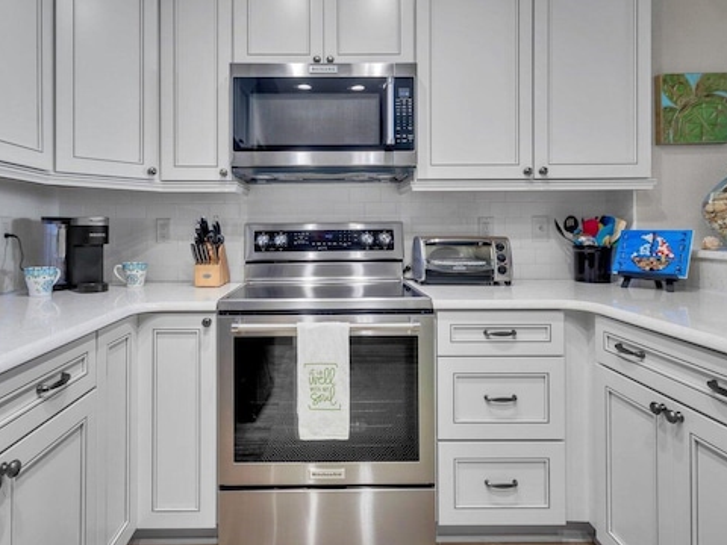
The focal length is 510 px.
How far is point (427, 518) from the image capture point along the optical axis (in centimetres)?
184

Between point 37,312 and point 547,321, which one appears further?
point 547,321

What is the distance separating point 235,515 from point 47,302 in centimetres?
99

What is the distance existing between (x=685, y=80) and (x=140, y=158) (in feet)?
7.59

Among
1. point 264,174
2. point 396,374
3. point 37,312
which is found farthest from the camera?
point 264,174

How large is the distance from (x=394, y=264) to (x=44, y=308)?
1.42 meters

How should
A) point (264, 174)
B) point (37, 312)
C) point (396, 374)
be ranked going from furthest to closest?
point (264, 174) → point (396, 374) → point (37, 312)

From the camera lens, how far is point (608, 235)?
2364 millimetres

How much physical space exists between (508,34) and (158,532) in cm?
236

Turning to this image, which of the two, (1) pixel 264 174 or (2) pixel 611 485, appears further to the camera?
(1) pixel 264 174

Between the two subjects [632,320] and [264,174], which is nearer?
[632,320]

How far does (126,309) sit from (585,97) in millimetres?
1955

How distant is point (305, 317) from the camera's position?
1.77m

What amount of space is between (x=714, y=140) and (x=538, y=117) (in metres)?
0.79

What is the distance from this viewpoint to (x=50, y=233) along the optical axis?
1.96m

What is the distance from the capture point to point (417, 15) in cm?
210

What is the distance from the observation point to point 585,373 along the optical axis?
190 centimetres

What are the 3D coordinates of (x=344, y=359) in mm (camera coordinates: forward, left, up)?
(1771, 69, -299)

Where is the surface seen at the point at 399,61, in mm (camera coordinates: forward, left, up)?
(2098, -141, 863)

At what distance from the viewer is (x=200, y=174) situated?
208 centimetres

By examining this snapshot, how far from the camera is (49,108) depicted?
1680 mm

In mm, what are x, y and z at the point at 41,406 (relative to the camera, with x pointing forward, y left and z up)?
(1132, 742, -309)

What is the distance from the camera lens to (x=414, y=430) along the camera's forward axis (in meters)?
1.85
